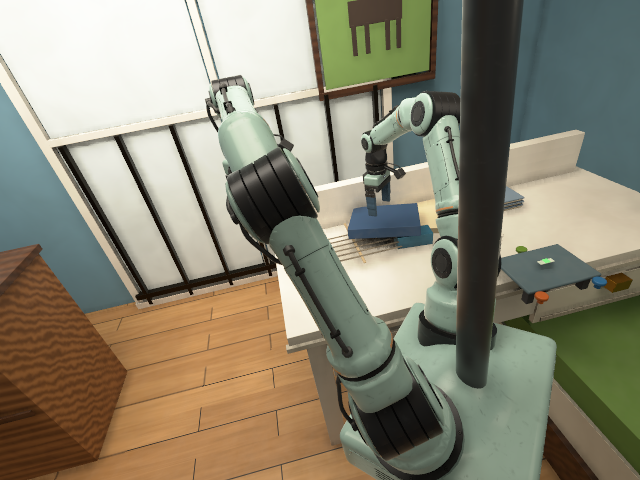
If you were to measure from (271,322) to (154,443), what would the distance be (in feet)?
2.694

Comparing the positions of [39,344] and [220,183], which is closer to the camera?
[39,344]

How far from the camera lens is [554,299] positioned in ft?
3.645

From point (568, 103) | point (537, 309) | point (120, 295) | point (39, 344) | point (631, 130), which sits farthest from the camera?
point (120, 295)

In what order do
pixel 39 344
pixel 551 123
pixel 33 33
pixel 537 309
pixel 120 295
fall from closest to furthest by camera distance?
pixel 537 309 < pixel 39 344 < pixel 33 33 < pixel 551 123 < pixel 120 295

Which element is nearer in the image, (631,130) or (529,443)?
(529,443)

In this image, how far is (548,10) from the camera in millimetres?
1904

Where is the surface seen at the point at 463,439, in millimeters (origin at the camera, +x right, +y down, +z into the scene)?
(225, 313, 529)

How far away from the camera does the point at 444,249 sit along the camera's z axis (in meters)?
0.659

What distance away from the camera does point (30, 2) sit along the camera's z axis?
4.799 ft

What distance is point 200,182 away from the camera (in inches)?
79.40

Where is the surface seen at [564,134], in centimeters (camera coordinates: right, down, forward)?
(105.4, -45.5, 145.6)

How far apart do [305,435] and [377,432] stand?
1255 millimetres

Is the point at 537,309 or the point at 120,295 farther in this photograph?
the point at 120,295

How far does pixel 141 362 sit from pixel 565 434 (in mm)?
2054

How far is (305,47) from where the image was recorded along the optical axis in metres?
1.752

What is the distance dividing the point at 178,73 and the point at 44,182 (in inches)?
39.66

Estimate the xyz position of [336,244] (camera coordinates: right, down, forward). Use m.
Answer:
(0.065, 0.018, 1.336)

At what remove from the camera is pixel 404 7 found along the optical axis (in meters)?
1.713

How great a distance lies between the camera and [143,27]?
5.189ft

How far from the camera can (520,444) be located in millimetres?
532

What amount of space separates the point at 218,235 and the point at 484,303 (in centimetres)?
196.9

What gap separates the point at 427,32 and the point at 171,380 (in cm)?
231.8
